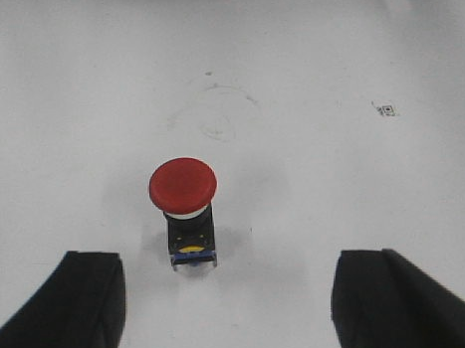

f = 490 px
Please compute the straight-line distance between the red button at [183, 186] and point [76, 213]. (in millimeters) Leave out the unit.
115
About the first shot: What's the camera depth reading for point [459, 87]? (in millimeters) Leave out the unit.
426
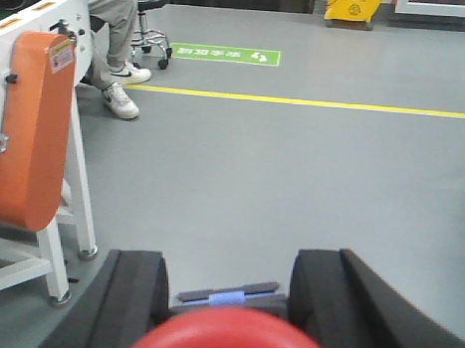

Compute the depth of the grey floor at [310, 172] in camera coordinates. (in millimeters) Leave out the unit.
2096
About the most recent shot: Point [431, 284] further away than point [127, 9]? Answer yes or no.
no
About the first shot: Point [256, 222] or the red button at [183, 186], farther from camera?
point [256, 222]
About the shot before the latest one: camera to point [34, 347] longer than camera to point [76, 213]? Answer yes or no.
no
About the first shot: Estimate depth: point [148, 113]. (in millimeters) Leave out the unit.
409
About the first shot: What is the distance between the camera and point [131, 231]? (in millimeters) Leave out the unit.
340
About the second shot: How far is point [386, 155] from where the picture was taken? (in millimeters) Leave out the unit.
2228
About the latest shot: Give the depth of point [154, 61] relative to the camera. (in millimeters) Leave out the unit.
3073
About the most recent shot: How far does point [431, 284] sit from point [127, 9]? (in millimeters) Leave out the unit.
1942
